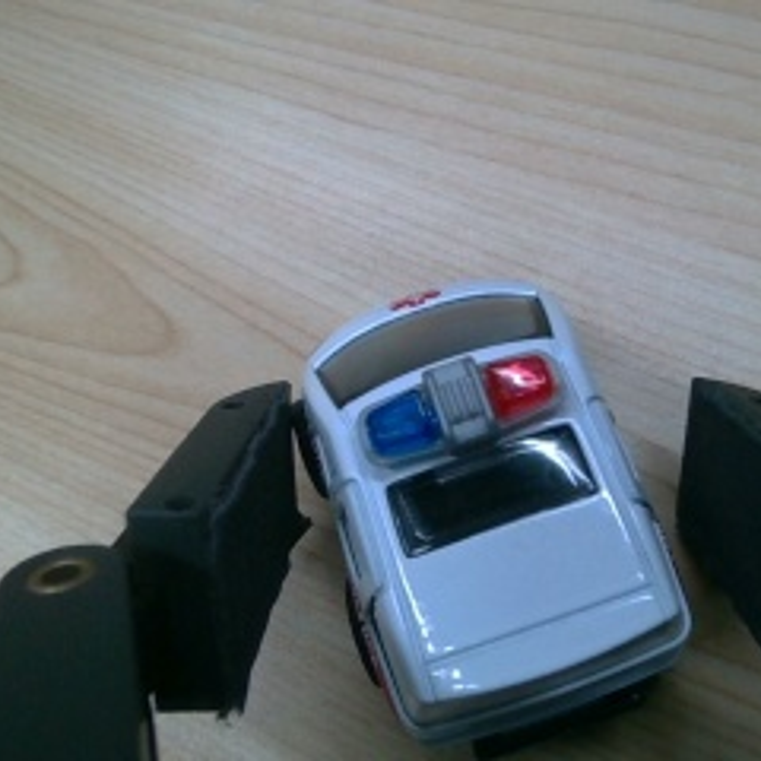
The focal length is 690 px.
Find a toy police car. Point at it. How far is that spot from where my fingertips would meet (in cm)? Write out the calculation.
Where the fingertips would meet: pixel (484, 420), depth ≈ 11.2 cm
Toy police car: pixel (493, 515), depth ≈ 7.5 cm
Ahead = object depth - fingertip depth = 7.5 - 11.2 = -3.7 cm
Right of the fingertips ≈ -0.2 cm
Down from the fingertips ≈ 0.8 cm
Total distance = √(ahead² + right² + down²) = √((-3.7)² + (-0.2)² + 0.8²) = 3.8 cm
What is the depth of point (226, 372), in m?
0.12
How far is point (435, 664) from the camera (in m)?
0.07
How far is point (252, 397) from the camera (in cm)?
8.8
